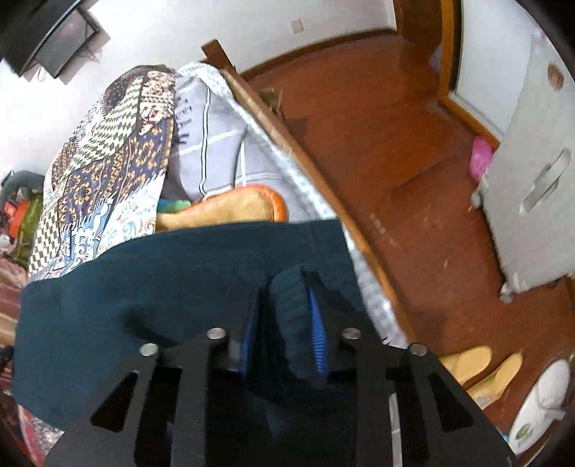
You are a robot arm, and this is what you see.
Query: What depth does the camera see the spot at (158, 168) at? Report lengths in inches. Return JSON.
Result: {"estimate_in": 9.1}
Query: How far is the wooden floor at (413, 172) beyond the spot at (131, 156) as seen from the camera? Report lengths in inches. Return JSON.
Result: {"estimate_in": 14.7}
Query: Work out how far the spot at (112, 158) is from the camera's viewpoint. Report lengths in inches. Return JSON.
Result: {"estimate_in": 11.9}
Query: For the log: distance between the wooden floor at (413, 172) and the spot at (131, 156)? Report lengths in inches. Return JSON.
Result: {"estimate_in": 31.9}
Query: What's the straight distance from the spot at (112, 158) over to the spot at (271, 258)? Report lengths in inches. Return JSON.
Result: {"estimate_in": 15.0}
